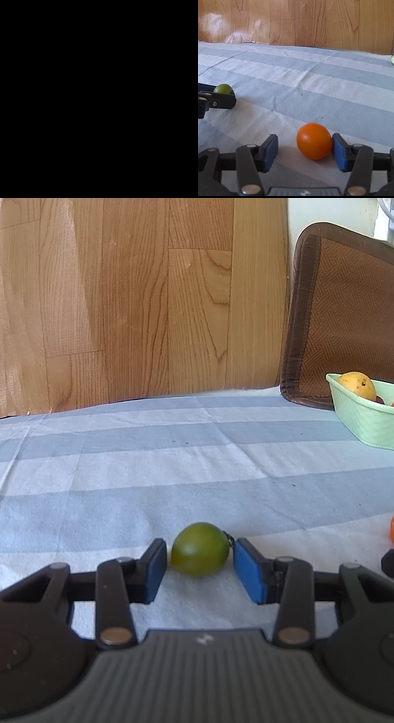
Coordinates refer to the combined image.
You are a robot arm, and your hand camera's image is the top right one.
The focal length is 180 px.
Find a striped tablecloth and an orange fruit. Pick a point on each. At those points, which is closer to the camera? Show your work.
Striped tablecloth: pixel (308, 76), depth ≈ 30.1 cm
Orange fruit: pixel (313, 144), depth ≈ 13.5 cm
Comparison: 13.5 < 30.1
Answer: orange fruit
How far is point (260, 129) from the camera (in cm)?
19.1
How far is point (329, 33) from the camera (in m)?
0.461
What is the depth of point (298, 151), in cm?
16.2
